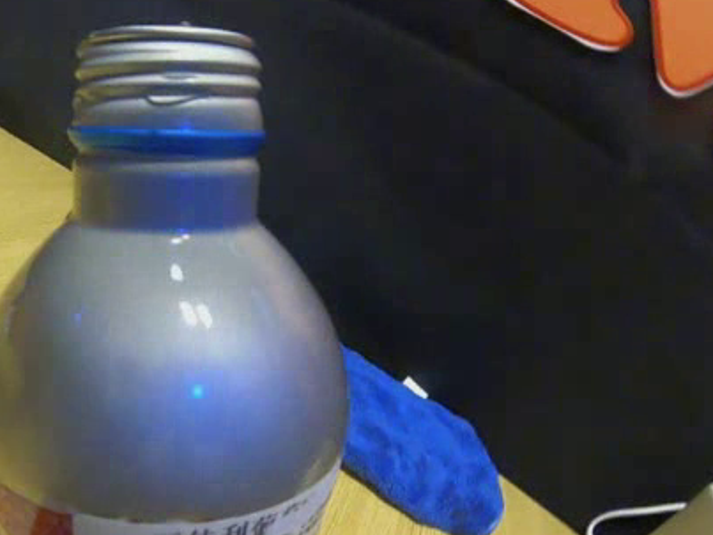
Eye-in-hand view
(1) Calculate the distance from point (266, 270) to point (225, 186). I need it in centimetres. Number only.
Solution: 1.5
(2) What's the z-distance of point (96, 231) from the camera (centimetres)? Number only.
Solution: 7.4
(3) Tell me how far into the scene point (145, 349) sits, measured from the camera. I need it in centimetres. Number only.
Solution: 6.7
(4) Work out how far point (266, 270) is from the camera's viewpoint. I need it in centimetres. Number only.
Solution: 8.3
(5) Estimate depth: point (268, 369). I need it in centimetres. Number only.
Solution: 7.5
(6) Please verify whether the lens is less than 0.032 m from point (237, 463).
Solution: Nope
